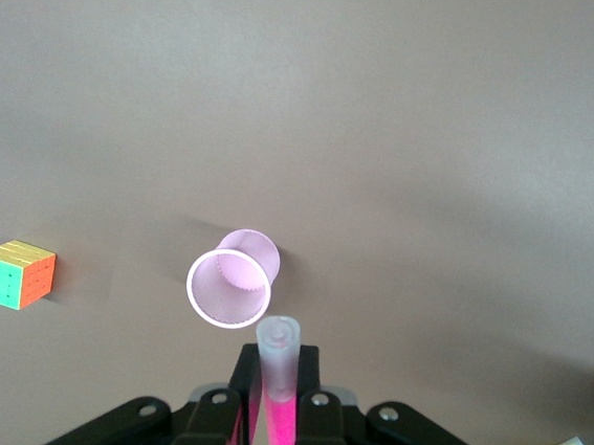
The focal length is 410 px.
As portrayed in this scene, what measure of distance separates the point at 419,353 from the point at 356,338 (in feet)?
0.278

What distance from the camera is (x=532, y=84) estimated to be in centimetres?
43.7

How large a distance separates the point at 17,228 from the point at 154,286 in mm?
199

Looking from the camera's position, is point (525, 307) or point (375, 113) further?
point (525, 307)

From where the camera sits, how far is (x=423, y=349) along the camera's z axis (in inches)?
20.60

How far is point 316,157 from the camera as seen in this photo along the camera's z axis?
18.98 inches

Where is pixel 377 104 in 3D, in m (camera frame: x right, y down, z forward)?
(0.092, -0.134, 0.461)

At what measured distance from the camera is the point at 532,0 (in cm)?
42.0

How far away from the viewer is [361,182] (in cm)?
48.3

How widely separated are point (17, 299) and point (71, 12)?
35.1 cm

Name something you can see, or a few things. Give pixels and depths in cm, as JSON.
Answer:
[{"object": "coloured cube", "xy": [16, 275], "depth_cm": 49.7}, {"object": "cup", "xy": [232, 282], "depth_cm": 52.3}]

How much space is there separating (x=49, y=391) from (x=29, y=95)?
422mm

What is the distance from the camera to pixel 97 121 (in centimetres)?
50.1

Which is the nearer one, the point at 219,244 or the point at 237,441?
the point at 237,441

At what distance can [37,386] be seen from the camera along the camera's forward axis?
1.981ft

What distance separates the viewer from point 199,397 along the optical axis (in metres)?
0.125

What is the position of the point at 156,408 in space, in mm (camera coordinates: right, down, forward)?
(-39, 52, 112)

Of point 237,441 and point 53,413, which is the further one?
point 53,413
